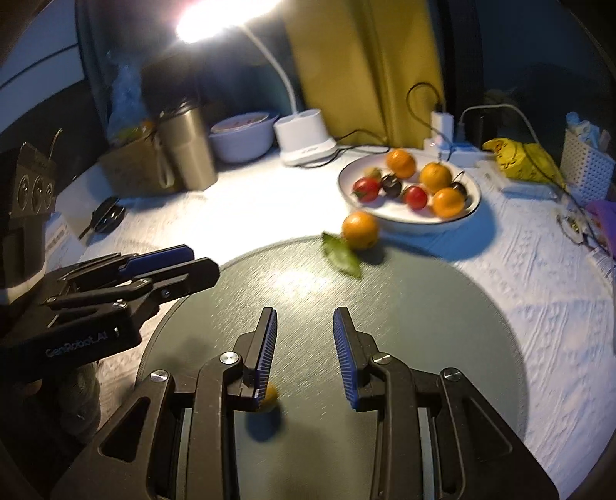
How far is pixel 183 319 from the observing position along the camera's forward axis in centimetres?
19.6

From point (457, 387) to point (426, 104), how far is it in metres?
0.43

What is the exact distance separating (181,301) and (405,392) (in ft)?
0.71

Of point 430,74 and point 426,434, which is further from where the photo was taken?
point 430,74

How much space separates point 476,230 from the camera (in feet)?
0.70

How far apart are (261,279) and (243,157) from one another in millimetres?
304

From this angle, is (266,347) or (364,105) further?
(364,105)

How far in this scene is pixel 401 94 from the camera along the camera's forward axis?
0.32 meters

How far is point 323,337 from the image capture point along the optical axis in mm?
166

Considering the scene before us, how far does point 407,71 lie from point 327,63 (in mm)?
137

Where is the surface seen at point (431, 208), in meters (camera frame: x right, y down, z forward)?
(0.145, -0.050, 0.243)

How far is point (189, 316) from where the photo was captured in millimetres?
198

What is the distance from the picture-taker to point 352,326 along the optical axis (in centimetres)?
10.5

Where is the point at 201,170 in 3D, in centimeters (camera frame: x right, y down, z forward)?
(-17.9, -14.1, 36.6)

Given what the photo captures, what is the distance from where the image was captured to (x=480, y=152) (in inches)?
11.69

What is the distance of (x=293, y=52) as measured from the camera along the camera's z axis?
0.32 m
